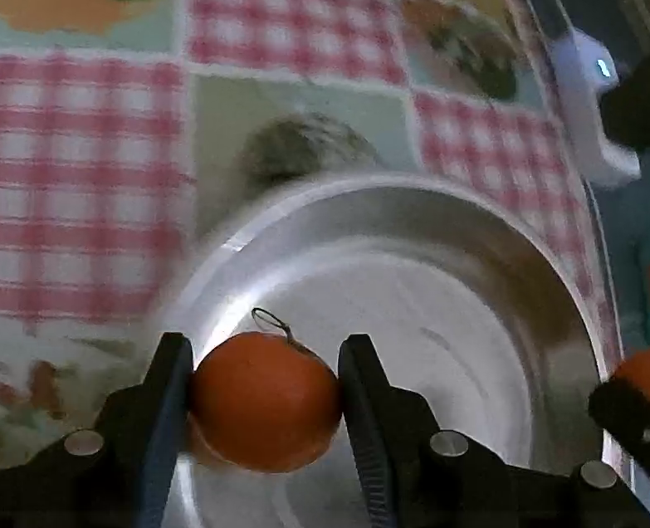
Is pixel (x=292, y=486) farther from the camera than pixel (x=330, y=169)?
Answer:
No.
